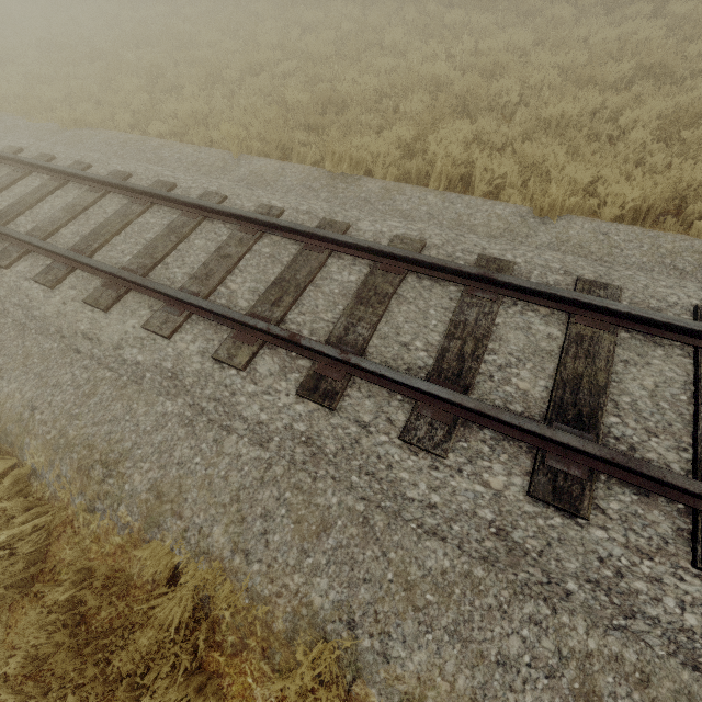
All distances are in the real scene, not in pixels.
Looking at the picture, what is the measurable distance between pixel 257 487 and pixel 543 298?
3408mm

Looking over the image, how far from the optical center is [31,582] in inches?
133

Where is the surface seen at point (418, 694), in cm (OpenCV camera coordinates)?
(45, 231, 236)

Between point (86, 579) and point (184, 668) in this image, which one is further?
point (86, 579)

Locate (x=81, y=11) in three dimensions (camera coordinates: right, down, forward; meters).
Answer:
(-11.56, -14.57, 15.06)

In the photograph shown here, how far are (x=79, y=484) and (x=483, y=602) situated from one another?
3.81 metres

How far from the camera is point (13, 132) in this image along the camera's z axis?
26.9ft

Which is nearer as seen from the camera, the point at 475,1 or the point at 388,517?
the point at 388,517

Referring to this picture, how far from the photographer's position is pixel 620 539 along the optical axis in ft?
8.32

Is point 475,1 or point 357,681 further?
point 475,1

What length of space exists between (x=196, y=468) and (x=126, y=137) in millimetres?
7867

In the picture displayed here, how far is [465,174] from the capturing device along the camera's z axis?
232 inches

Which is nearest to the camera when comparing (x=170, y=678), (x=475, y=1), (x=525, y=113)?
(x=170, y=678)

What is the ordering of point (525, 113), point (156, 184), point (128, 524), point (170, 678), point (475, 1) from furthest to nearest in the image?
point (475, 1) > point (525, 113) > point (156, 184) > point (128, 524) > point (170, 678)

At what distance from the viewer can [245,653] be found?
2.88 metres

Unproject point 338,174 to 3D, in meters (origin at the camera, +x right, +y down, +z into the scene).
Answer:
(-0.21, -2.95, 5.88)

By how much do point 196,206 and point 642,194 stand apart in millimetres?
6250

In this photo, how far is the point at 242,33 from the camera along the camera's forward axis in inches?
446

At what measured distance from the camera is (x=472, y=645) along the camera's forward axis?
242 cm

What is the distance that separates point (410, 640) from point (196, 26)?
1689 centimetres

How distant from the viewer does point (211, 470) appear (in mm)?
3285

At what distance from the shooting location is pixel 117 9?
46.4 ft

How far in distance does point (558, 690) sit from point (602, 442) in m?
1.74
